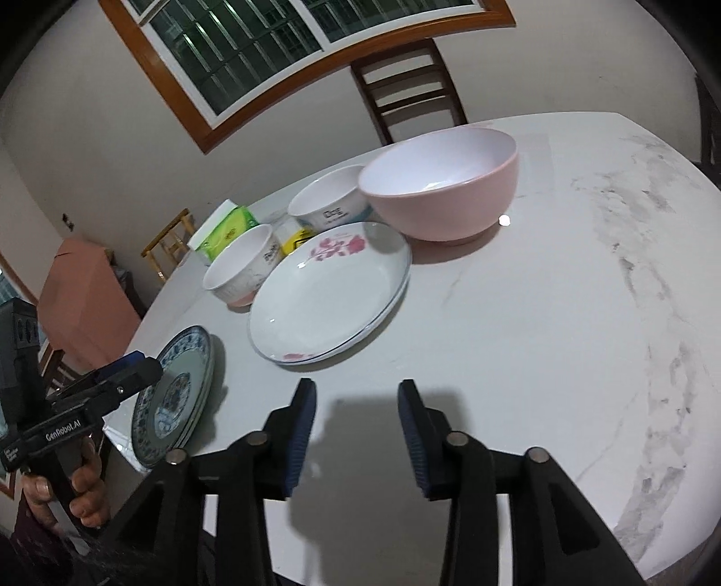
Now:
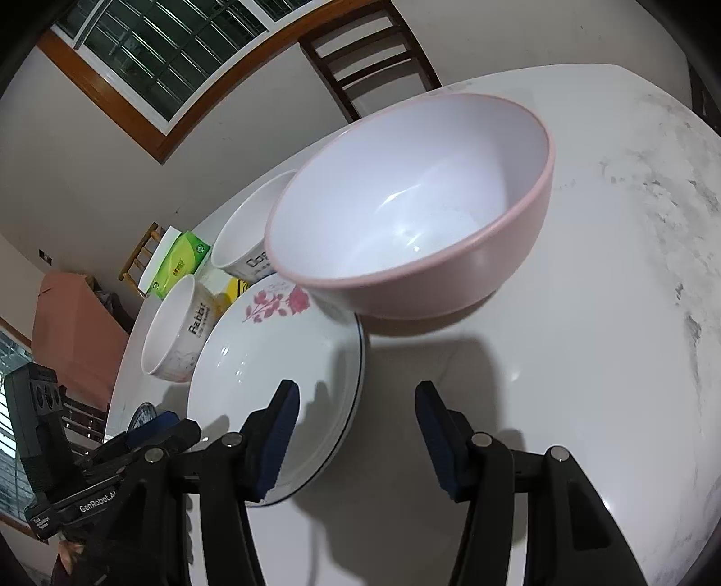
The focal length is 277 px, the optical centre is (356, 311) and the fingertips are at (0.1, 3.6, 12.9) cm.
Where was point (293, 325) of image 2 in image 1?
[348, 263]
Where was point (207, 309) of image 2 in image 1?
[278, 246]
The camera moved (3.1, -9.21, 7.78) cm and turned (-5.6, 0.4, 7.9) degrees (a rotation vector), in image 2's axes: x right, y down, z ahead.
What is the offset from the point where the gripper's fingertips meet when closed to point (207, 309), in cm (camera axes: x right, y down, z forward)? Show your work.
In image 1: (278, 246)
Lens distortion: large, but it has little effect on this depth
With the camera's turn undone = (278, 246) rotated by (5.6, -0.4, -7.9) degrees = (263, 229)
Shift in y = 229 - 309 = -80 px
Pixels from centre = 229 - 311 = -82 px
Depth = (focal length × move down - pixels from centre × move ahead) / shift = (277 × (-9.21) - (-82) × 7.78) / (-80) = (-2551.17 - (-637.96)) / (-80) = -1913.21 / (-80) = 23.9 cm
Right of the camera ≈ -14.4 cm
Down from the camera ≈ -0.2 cm
From the fingertips = (right, down, depth) - fingertips = (-14.4, -0.2, 23.9) - (0.1, 3.6, 12.9) = (-14.5, -3.8, 11.0) cm
Between the fingers? no
